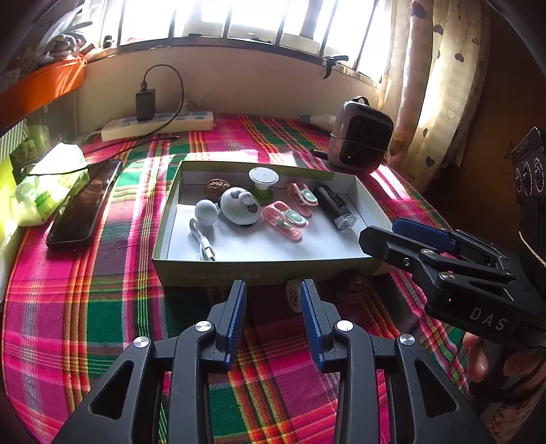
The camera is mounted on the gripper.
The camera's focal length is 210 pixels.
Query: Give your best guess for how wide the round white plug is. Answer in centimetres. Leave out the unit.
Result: 2.4
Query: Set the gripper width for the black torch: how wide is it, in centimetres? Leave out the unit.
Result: 2.7
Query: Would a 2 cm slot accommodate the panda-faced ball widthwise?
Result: no
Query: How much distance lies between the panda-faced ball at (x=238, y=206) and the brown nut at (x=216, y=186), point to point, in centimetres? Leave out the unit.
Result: 3.7
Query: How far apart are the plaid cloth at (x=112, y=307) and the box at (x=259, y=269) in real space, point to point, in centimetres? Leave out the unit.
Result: 12.8
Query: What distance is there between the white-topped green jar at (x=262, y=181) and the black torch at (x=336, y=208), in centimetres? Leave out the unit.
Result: 9.4
